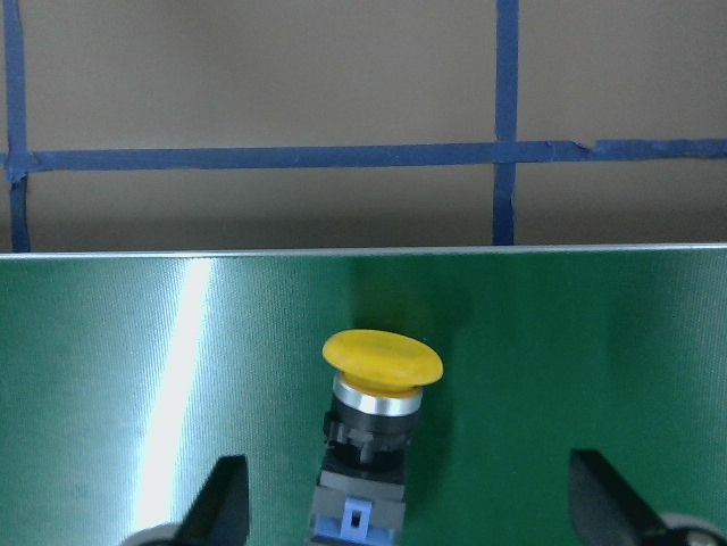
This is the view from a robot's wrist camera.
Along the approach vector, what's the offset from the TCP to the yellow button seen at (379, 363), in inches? 0.8 inches
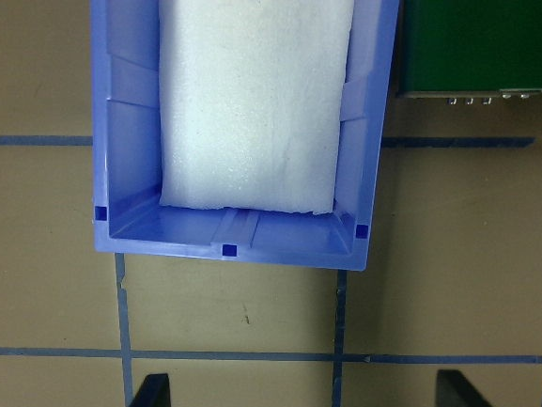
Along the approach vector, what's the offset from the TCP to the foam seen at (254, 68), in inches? 9.5 inches
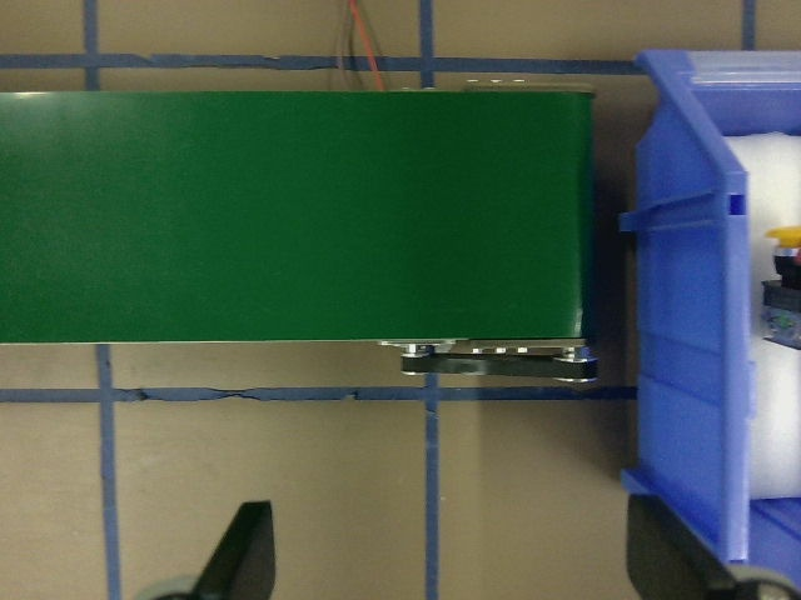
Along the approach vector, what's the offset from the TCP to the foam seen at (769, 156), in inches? 10.0 inches
